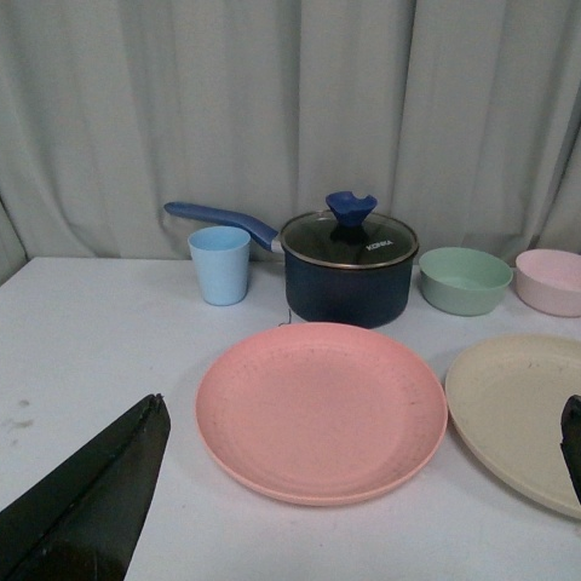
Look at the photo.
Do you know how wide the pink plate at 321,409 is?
220 mm, roughly.

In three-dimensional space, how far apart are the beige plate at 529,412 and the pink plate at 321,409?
Approximately 197 mm.

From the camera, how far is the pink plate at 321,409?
About 460 mm.

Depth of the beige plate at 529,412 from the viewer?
It's 455 mm away.

